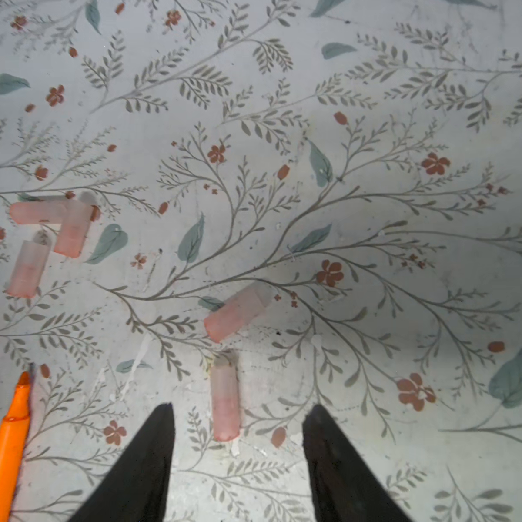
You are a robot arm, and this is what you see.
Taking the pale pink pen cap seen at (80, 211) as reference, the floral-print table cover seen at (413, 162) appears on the right side in the photo.
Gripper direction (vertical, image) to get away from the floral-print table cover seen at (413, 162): down.
